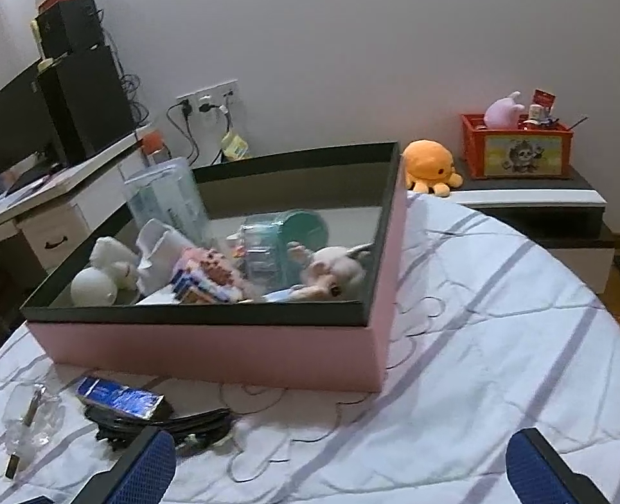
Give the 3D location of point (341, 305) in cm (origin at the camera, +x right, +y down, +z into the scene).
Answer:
(1.4, 2.3, 17.2)

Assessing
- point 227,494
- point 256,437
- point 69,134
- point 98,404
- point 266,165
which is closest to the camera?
point 227,494

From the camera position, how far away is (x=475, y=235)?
0.967ft

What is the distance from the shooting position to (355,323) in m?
0.174

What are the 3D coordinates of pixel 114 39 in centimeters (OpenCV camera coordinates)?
(-75.5, -85.1, 123.9)

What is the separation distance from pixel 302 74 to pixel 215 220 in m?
1.014

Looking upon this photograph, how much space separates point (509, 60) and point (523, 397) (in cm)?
129.4

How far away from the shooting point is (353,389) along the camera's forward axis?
0.196m

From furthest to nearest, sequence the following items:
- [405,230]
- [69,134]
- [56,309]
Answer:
[69,134], [405,230], [56,309]

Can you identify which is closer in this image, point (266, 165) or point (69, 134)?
point (266, 165)

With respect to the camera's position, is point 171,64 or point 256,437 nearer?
point 256,437

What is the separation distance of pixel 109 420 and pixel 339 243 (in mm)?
219

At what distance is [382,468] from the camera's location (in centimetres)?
15.4

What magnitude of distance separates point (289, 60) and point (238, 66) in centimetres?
17.8

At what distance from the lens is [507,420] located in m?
0.156

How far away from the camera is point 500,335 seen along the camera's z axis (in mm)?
203

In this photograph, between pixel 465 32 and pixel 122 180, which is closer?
pixel 465 32

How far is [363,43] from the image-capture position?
3.817ft

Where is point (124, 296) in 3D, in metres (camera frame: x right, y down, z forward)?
(-0.165, 0.034, 0.324)

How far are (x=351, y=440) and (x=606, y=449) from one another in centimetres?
12.5

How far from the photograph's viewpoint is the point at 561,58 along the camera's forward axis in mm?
1031

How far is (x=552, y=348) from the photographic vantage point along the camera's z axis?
18.4cm

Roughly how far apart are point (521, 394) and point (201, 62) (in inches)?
56.27
